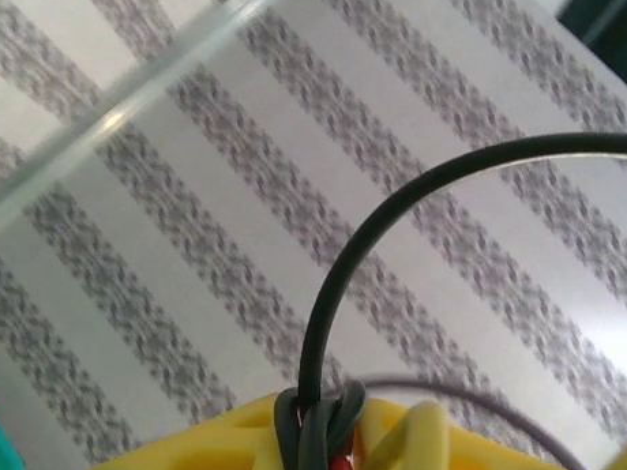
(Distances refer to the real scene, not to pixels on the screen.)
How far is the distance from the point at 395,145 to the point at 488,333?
28.6 centimetres

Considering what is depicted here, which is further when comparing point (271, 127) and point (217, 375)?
point (271, 127)

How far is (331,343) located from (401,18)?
1.579ft

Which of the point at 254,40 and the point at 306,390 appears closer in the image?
the point at 306,390

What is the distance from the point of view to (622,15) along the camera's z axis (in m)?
2.23

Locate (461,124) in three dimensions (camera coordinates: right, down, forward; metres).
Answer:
(0.210, -0.156, 0.753)

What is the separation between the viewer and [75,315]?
2.451ft

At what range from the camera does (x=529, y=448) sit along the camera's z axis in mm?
685

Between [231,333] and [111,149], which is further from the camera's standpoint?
[111,149]

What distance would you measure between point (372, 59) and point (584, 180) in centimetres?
34.3

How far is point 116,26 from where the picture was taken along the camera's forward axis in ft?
2.21

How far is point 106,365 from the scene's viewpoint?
73.4 cm

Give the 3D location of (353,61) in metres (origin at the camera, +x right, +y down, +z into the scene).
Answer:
(0.059, -0.253, 0.778)

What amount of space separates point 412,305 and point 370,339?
0.07 metres

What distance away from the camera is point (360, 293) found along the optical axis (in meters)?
0.73

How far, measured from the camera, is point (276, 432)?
0.08 m

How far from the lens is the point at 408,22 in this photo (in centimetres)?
78.1

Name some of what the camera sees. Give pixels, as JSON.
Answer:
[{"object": "black cable", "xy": [436, 177]}]
